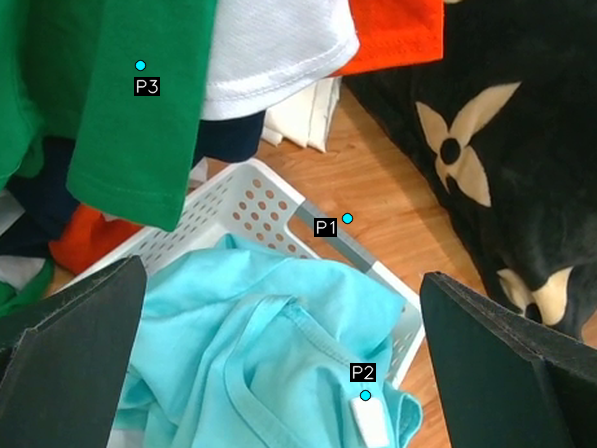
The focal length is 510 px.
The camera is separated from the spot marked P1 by 56.8 cm.
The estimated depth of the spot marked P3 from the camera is 19.8 cm.
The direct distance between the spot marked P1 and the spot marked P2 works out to 30.3 cm.
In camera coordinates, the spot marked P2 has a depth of 28.3 cm.
